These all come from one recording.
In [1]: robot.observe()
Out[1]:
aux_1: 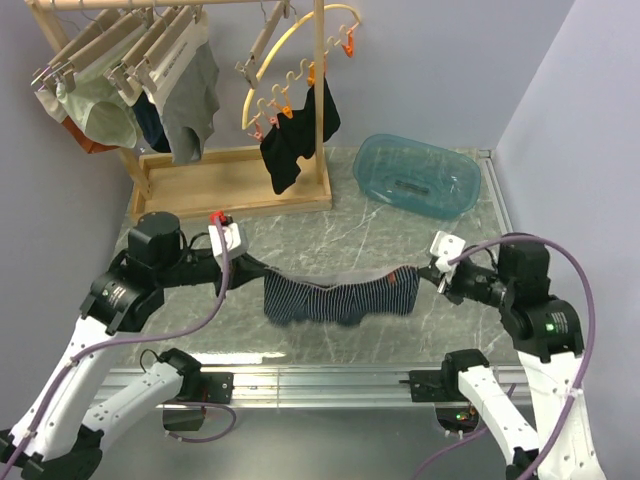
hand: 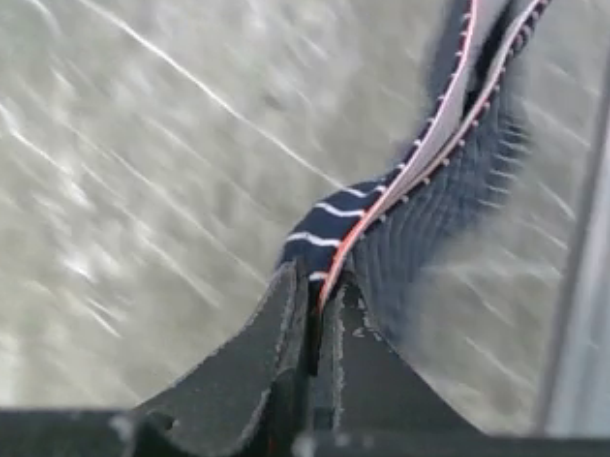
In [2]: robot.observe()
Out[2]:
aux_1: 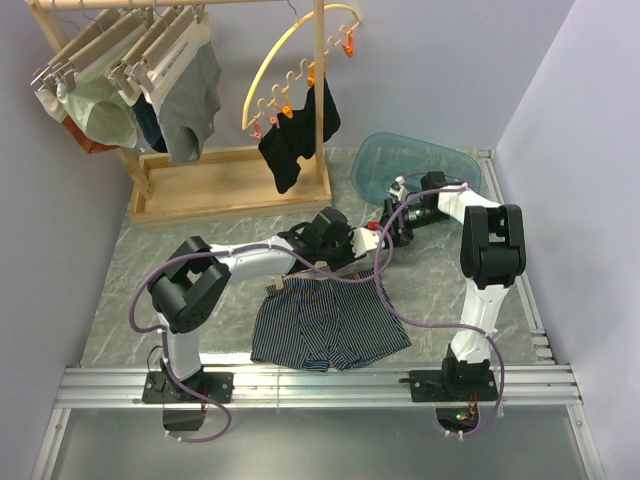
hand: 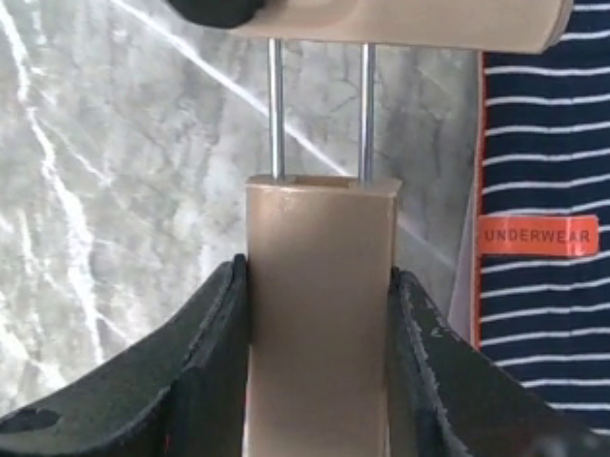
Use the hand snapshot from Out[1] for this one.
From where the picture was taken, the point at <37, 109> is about fifty-three centimetres away.
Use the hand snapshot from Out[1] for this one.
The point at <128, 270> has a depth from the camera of forty-eight centimetres.
